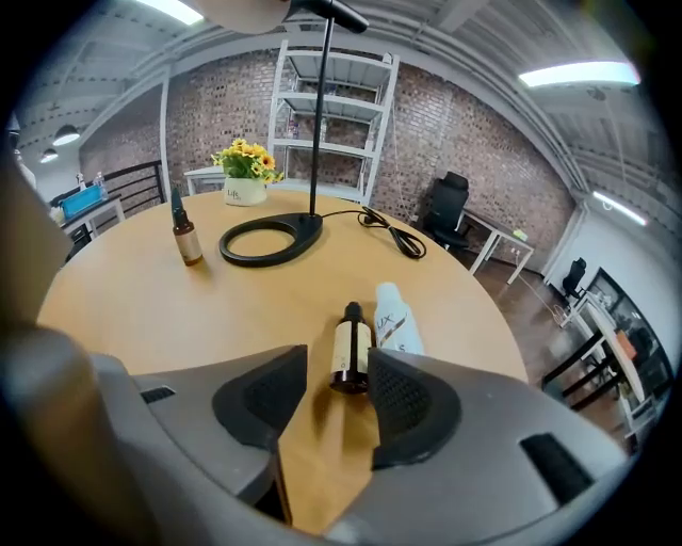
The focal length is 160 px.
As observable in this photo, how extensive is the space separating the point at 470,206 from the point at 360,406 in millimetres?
3042

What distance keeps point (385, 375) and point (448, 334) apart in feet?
0.45

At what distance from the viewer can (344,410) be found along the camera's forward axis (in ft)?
0.32

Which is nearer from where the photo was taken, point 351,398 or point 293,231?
point 351,398

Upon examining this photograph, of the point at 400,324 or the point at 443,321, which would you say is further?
the point at 443,321

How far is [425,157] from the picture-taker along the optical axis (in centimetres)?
172.0

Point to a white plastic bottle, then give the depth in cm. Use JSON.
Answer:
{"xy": [396, 323], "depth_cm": 12.6}

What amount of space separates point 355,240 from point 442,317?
0.694 feet

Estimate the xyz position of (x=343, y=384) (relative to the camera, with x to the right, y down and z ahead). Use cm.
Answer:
(0.5, 8.8, 10.5)

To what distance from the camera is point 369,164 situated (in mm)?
1820

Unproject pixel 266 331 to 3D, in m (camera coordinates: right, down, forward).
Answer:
(-0.066, 0.061, 0.140)

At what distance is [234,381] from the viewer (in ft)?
0.17

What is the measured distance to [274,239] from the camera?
27.8cm

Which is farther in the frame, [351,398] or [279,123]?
[279,123]

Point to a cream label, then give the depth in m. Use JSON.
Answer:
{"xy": [344, 347], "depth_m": 0.126}

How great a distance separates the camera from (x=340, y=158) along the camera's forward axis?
1.81 metres

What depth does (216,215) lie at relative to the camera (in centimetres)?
33.9

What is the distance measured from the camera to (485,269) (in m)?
2.19

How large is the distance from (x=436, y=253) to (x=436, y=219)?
168.1 centimetres
